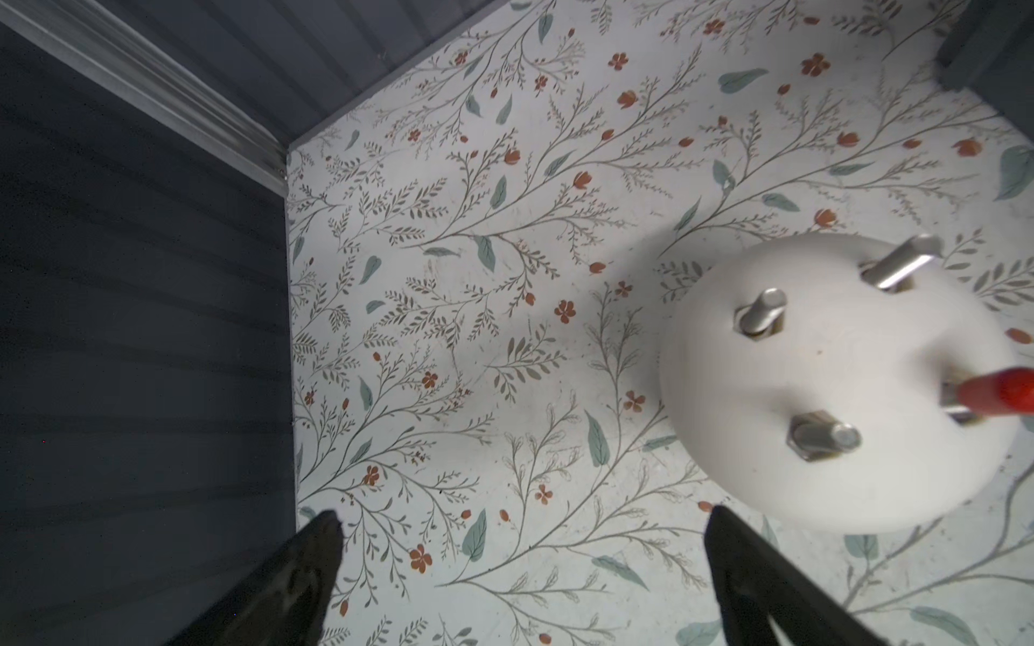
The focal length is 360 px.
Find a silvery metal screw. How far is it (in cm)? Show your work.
Location: (766, 310)
Endpoints: (745, 333), (782, 291)
Span in the image = √((782 − 745)² + (333 − 291)²) = 56 px
True span ≈ 1.9 cm
Distance = focal length × true span ÷ span in the image = 360 × 1.9 ÷ 56 = 12.2 cm
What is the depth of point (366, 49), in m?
0.40
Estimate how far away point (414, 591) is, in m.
0.27
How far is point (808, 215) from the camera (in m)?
0.23
